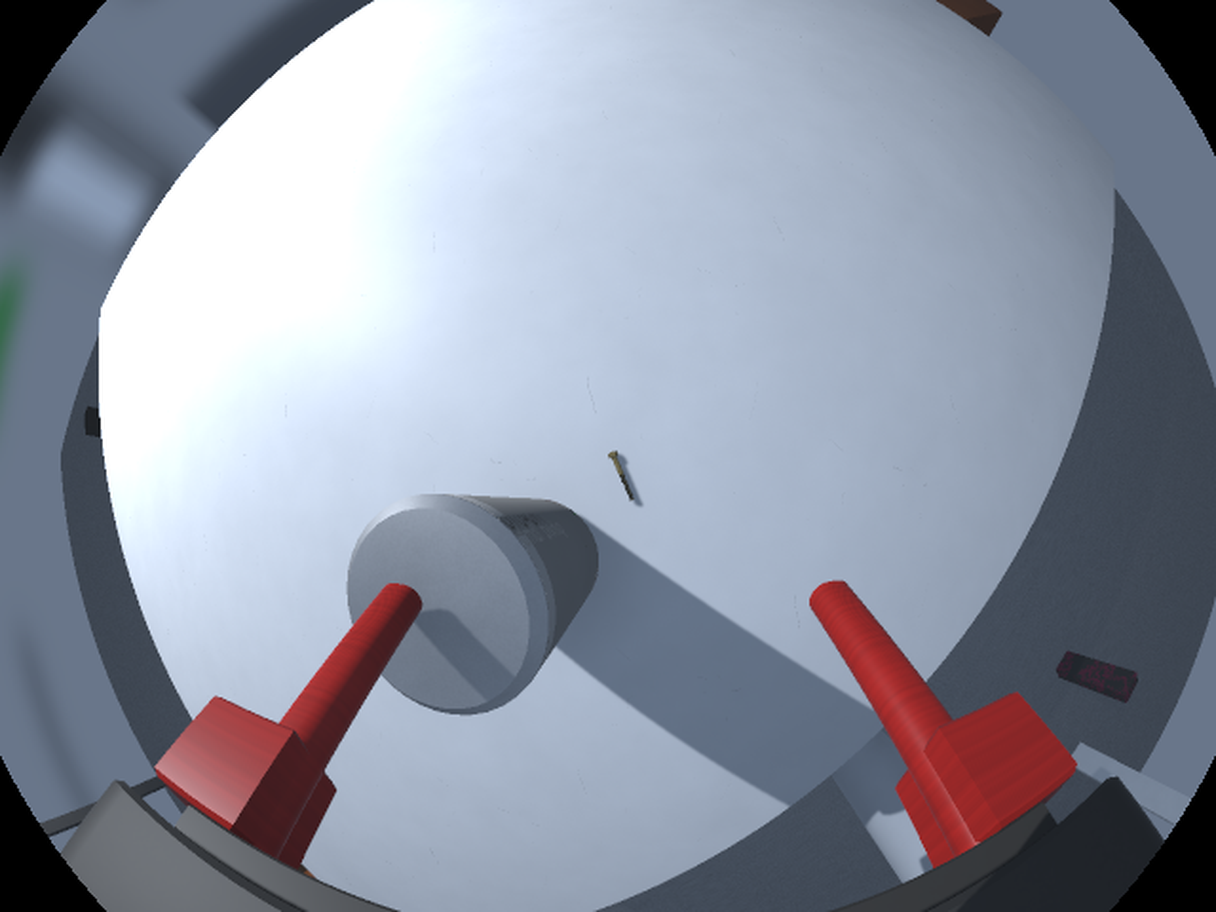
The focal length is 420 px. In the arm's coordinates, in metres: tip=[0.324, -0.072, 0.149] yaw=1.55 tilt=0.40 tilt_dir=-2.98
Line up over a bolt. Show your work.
Bolt: pixel (620, 472)
Where the gripper would land: (633, 551)
Offset right in the image ≈ -0.006 m
Offset up in the image ≈ 0.042 m
Image right, in the arm's axes = (cos(yaw), sin(yaw)) = (cos(1.55), sin(1.55)) = (0.021, 1.000)
Image up, in the arm's axes = (-sin(yaw), cos(yaw)) = (-1.000, 0.021)
Move = offset right * image right + offset up * image up = -0.006 * (0.021, 1.000) + 0.042 * (-1.000, 0.021) = (-0.042, -0.005) m
New position = tip + move = (0.324, -0.072) + (-0.042, -0.005) = (0.282, -0.077) m
Length of the move = sqrt((-0.042)^2 + (-0.005)^2) = 0.042 m
Lined up before moving (within 0.02 m)? 0.042 >= 0.02, so no
